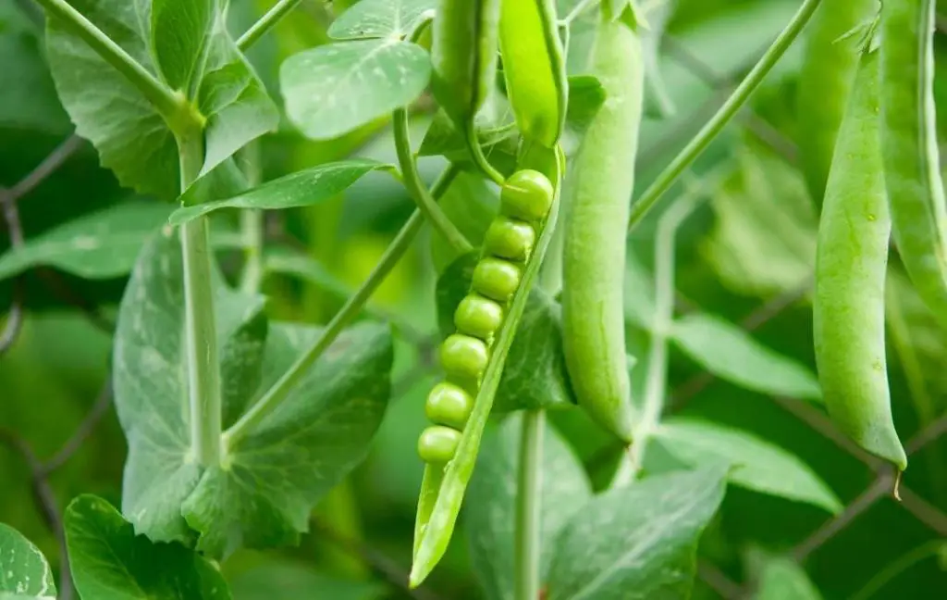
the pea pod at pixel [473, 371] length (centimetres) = 8.1
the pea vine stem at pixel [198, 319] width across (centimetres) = 0.5
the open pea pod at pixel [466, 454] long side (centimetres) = 8.2
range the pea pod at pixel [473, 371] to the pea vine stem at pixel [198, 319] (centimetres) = 6.9
